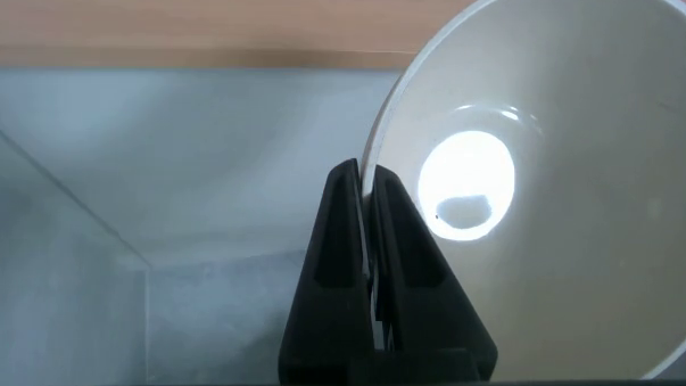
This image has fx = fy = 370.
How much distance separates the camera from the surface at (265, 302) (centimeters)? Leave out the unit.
86.0
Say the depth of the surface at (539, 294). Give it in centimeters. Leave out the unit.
18.3
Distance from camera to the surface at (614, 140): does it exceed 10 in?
no
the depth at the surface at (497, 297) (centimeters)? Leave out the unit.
18.4
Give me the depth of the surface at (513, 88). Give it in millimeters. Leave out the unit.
176
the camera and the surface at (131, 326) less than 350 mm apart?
no
